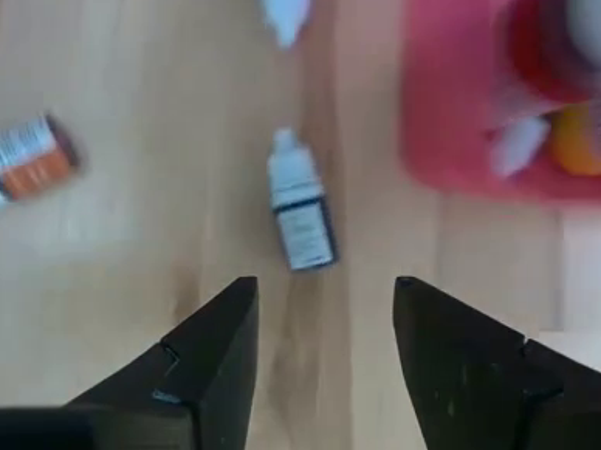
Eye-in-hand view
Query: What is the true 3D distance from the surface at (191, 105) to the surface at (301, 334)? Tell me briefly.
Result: Best guess: 9.2 centimetres.
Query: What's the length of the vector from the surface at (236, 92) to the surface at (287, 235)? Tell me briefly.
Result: Roughly 5.6 centimetres in a straight line.
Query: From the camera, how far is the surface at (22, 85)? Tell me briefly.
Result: Looks like 16.5 centimetres.
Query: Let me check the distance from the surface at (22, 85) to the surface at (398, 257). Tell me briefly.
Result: It comes to 14.6 centimetres.
